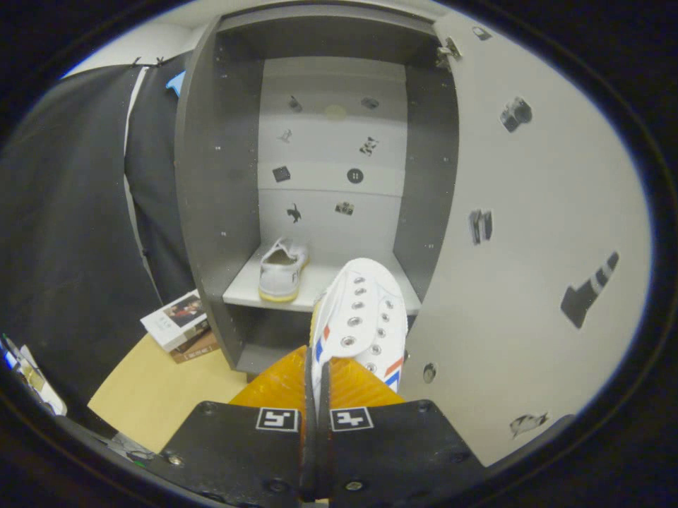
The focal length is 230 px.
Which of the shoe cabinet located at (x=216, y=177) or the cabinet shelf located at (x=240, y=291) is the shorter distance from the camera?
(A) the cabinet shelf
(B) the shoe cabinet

(B) the shoe cabinet

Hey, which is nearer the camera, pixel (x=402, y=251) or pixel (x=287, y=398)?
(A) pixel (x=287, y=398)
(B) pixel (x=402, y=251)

(A) pixel (x=287, y=398)

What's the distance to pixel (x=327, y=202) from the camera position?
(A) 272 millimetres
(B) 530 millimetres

(B) 530 millimetres

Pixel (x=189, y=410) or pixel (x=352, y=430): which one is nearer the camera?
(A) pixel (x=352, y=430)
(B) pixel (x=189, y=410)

(A) pixel (x=352, y=430)

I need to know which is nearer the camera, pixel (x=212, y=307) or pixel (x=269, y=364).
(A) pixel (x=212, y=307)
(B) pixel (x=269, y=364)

(A) pixel (x=212, y=307)

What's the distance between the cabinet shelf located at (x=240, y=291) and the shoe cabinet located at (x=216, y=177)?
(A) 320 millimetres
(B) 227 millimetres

(B) 227 millimetres

